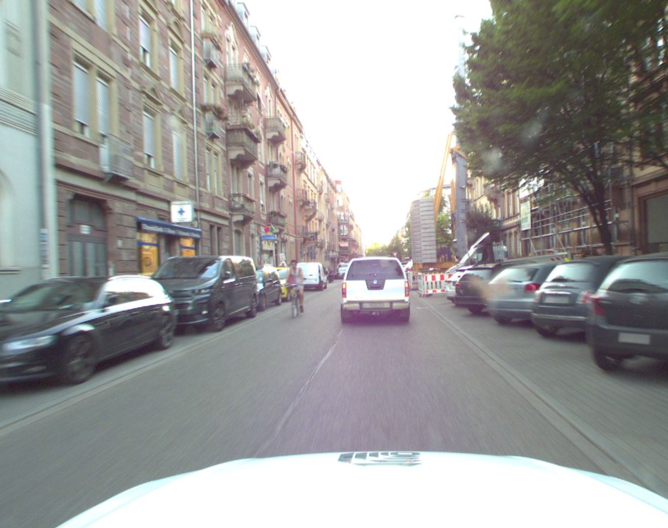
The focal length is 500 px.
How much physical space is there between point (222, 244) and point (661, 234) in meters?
20.8

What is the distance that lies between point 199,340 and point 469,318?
686 cm

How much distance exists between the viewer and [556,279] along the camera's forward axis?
30.2 ft

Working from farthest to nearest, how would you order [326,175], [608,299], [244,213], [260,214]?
[326,175]
[260,214]
[244,213]
[608,299]

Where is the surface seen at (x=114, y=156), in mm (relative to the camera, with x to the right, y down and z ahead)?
(-6488, -3171, 15536)

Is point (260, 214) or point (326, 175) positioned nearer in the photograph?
point (260, 214)

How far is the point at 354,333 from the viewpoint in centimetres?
1111

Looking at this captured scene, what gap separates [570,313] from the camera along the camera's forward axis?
331 inches

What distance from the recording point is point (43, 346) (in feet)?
21.2

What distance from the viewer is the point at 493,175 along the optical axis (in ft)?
59.7

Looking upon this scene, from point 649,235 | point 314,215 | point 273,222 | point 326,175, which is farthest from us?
point 326,175

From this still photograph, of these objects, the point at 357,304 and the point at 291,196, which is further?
the point at 291,196

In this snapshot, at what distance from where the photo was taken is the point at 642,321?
5551 mm

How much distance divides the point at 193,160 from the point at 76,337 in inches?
654

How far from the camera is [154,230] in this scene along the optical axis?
59.0 feet

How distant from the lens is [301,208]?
168 ft

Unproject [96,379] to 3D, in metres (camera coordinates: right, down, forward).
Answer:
(-3.22, 1.57, 7.15)

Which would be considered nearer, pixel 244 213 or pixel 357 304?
pixel 357 304

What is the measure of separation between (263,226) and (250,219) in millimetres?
4982

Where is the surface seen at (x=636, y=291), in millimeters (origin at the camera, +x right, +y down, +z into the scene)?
(3596, 322, 5674)

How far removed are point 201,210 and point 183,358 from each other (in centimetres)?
1500

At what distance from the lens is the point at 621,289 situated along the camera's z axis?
5894 mm

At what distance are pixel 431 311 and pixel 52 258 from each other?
10671mm
